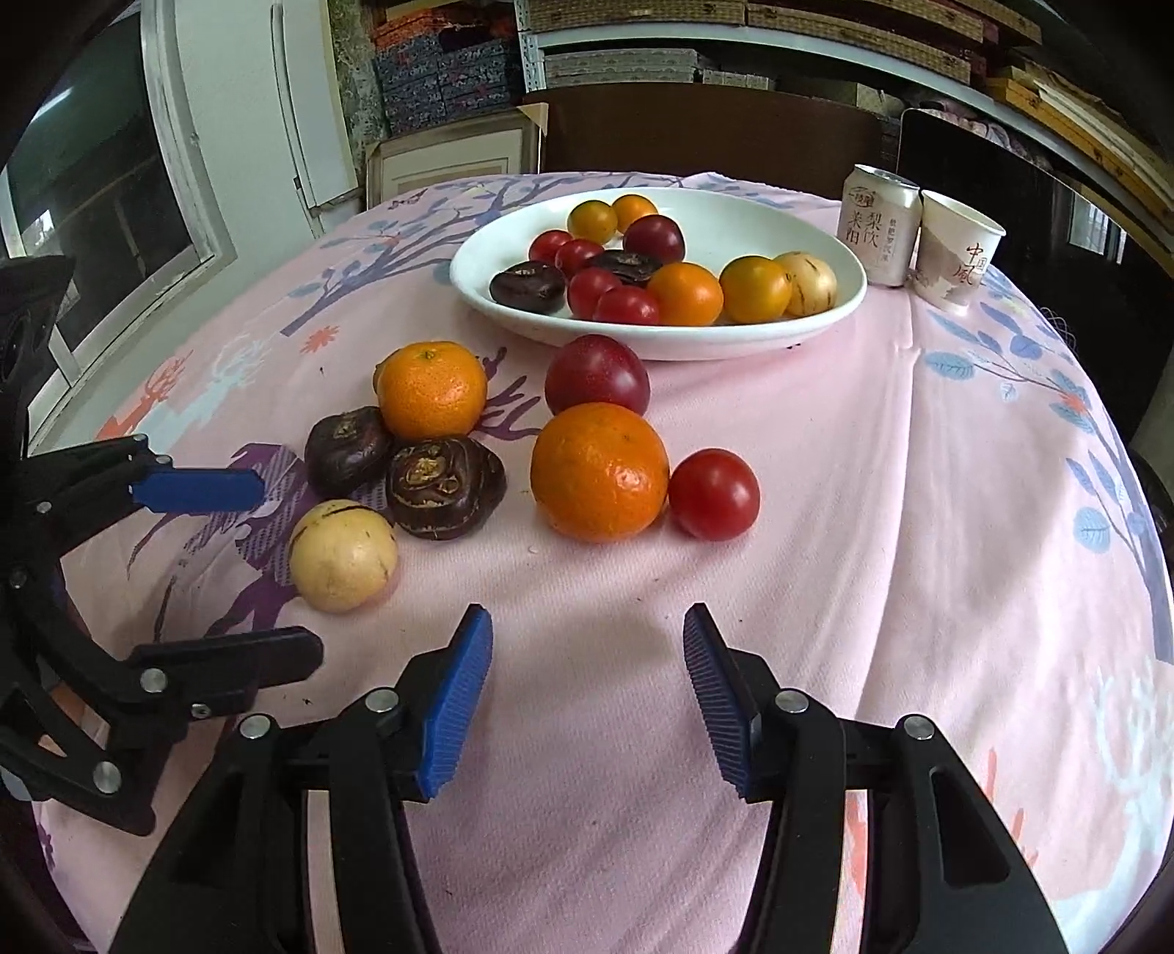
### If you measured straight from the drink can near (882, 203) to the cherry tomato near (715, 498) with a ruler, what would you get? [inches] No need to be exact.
11in

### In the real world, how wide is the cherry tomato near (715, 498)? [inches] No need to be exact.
1in

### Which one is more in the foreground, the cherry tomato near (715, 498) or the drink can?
the cherry tomato

